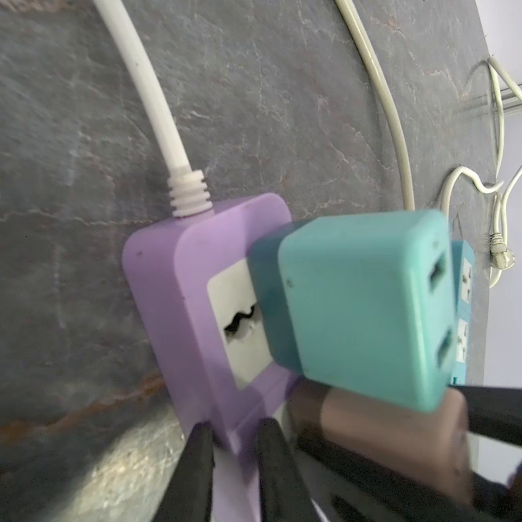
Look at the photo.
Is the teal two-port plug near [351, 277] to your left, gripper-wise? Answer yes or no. No
